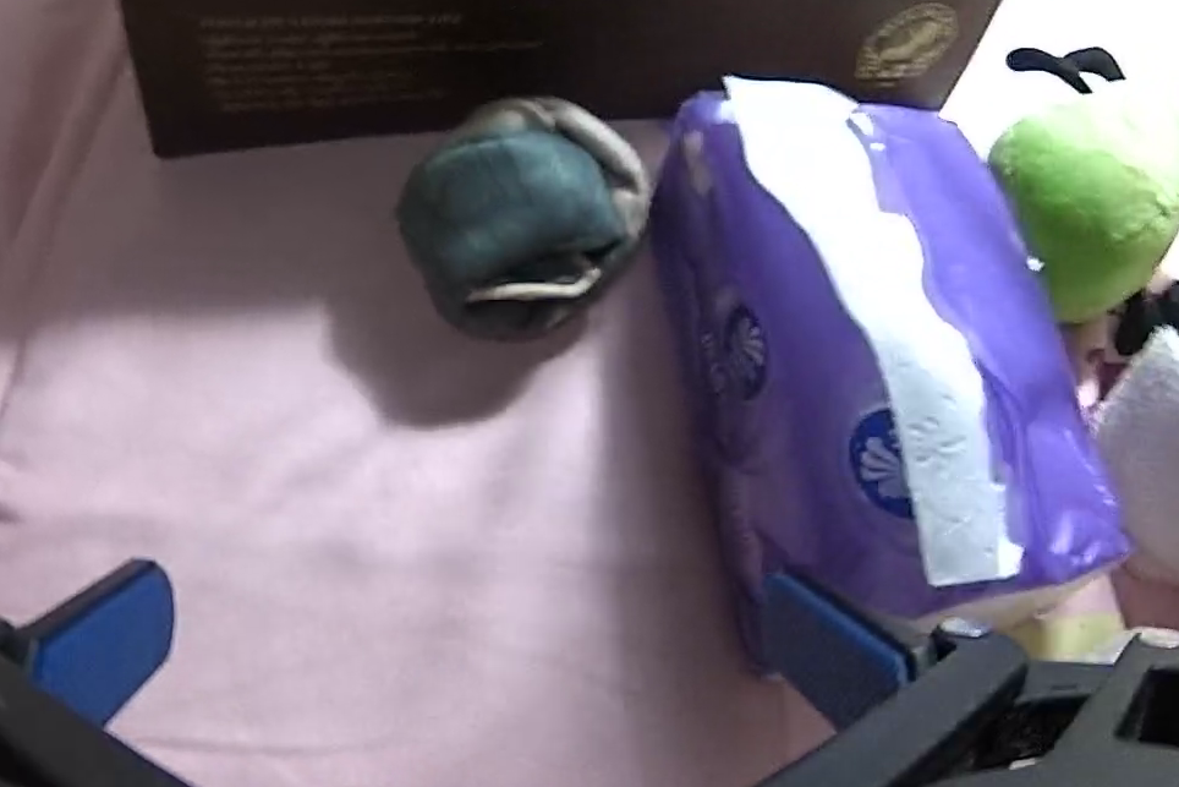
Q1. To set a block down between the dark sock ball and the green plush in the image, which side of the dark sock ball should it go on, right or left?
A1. right

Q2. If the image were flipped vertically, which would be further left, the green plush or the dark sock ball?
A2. the dark sock ball

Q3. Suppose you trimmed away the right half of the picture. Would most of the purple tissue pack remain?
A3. no

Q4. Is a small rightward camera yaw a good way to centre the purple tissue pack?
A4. yes

